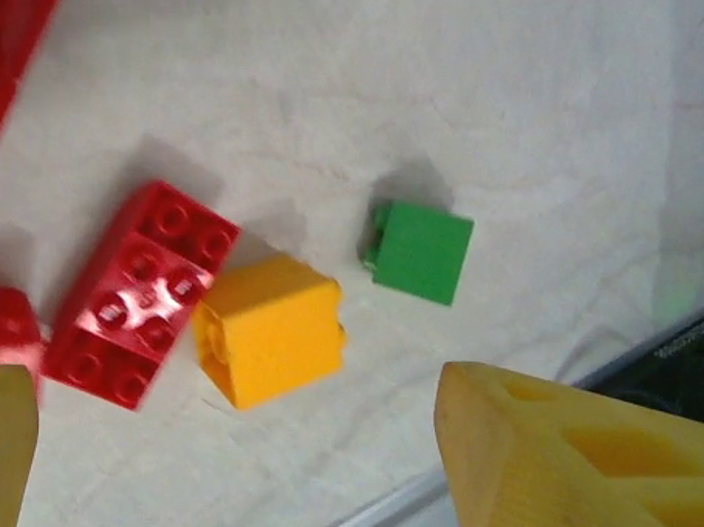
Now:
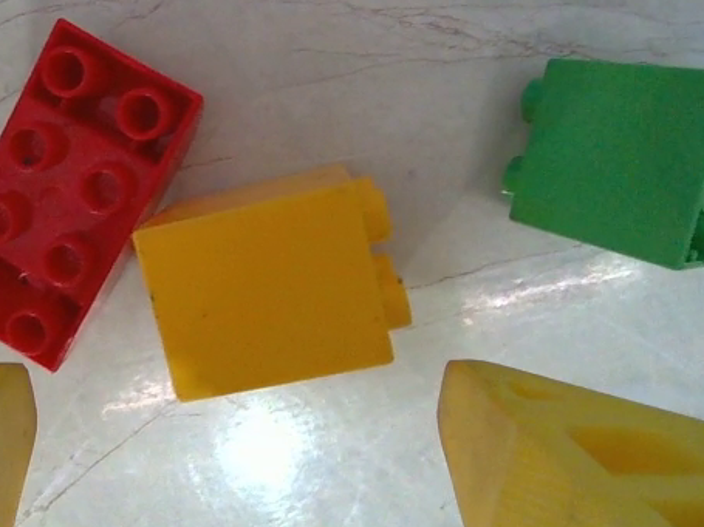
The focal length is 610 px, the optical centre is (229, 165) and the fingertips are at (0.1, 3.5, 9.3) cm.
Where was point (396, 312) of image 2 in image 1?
[343, 342]
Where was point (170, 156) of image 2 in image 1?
[221, 266]
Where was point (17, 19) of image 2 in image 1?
[86, 161]
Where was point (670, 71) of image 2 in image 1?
[448, 216]
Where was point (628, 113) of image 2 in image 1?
[430, 234]
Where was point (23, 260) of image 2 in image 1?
[130, 342]
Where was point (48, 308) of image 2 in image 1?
[143, 371]
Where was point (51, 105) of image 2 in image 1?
[152, 238]
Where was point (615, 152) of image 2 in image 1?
[423, 252]
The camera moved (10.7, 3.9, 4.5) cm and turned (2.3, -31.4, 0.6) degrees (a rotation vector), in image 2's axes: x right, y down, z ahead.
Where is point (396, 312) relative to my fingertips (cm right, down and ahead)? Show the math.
In image 1: (343, 342)
Lens distortion: small
Without the rotation = (343, 342) rotated by (-2.3, 31.4, -0.6) degrees = (787, 429)
Parallax in x = 787 - 396 = 391 px
Pixels from centre = 787 - 229 = 558 px
Depth = (focal length × move right - pixels from centre × move ahead) / parallax = (610 × 10.7 - 558 × 4.5) / 391 = (6527 - 2511) / 391 = 4016 / 391 = 10.3 cm
Right of the camera = (x - centre x) × depth / focal length = (396 - 229) × 10.3 / 610 = 2.8 cm
Down from the camera = (y - centre y) × depth / focal length = (312 - 165) × 10.3 / 610 = 2.5 cm
Offset = (right, down, depth) - fingertips = (2.8, 2.5, 10.3) - (0.1, 3.5, 9.3) = (2.7, -1.0, 1.0) cm
Between the fingers? maybe
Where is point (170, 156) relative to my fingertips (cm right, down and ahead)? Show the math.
In image 1: (221, 266)
Lens distortion: small
Without the rotation = (221, 266) rotated by (-2.3, 31.4, -0.6) degrees = (594, 309)
Parallax in x = 594 - 170 = 424 px
Pixels from centre = 594 - 229 = 365 px
Depth = (focal length × move right - pixels from centre × move ahead) / parallax = (610 × 10.7 - 365 × 4.5) / 424 = (6527 - 1642.5) / 424 = 4884.5 / 424 = 11.5 cm
Right of the camera = (x - centre x) × depth / focal length = (170 - 229) × 11.5 / 610 = -1.1 cm
Down from the camera = (y - centre y) × depth / focal length = (156 - 165) × 11.5 / 610 = -0.2 cm
Offset = (right, down, depth) - fingertips = (-1.1, -0.2, 11.5) - (0.1, 3.5, 9.3) = (-1.2, -3.7, 2.2) cm
Between the fingers? no
